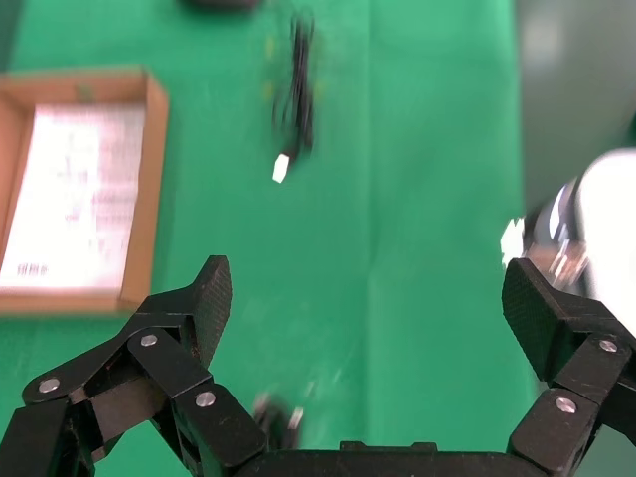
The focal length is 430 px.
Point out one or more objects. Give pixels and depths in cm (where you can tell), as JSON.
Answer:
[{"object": "box", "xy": [153, 187], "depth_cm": 43.4}, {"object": "cable", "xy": [274, 409]}]

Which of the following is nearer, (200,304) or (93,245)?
(200,304)

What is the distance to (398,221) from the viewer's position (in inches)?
16.19

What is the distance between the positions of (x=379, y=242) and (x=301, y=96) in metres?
0.18

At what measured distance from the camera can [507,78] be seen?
43.4 centimetres

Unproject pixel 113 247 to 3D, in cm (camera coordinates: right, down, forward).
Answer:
(-20.3, 1.0, 44.3)

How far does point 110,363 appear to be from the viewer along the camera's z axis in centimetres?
10.5

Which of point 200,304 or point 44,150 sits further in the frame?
point 44,150

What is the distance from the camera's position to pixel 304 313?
0.40 m

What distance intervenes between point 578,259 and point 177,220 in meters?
0.38

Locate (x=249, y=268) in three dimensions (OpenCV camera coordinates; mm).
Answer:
(-64, 29, 418)

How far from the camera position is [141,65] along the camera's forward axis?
0.49 metres

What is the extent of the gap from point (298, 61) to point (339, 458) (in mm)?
456

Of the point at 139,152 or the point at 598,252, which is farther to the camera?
the point at 139,152

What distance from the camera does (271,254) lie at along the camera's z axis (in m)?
0.42

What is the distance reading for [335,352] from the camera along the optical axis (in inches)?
15.37

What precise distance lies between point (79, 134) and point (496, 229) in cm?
44.5

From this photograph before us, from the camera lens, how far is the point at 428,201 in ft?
1.35
